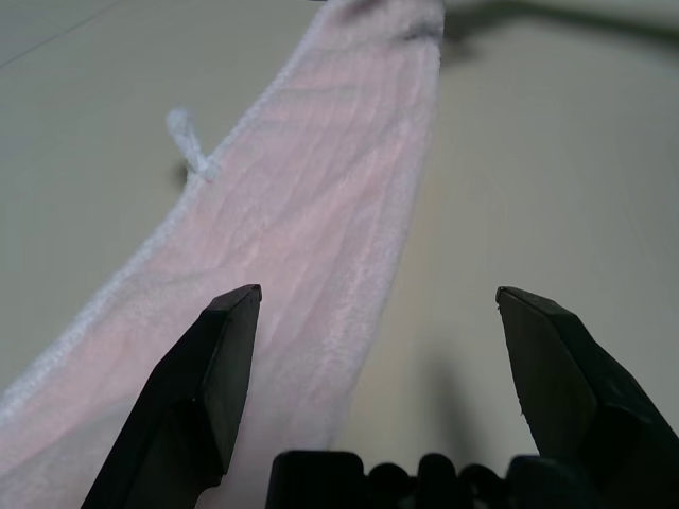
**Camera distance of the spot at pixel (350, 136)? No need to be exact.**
around 0.26 meters

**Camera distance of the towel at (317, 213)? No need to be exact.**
around 0.21 meters

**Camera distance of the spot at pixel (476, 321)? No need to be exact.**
around 0.18 meters

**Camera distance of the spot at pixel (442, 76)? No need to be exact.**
around 0.31 meters

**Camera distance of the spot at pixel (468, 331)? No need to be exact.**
around 0.17 meters

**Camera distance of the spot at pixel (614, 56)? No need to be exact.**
around 0.32 meters

